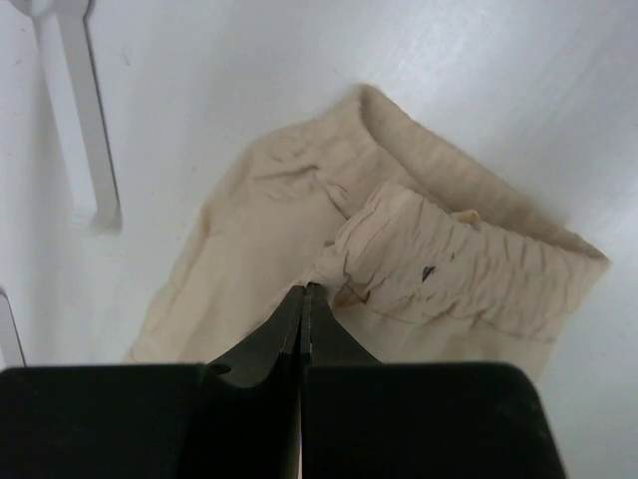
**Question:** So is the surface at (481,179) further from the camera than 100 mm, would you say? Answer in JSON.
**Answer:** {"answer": true}

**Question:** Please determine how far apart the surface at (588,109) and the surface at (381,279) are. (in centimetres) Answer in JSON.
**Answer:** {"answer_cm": 13.4}

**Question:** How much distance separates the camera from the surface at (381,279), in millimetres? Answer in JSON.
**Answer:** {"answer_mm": 204}

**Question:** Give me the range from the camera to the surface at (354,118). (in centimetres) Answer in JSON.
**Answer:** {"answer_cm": 22.8}

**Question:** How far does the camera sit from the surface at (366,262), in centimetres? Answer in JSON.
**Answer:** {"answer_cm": 19.8}

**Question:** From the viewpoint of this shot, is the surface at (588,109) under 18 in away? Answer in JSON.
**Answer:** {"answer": true}

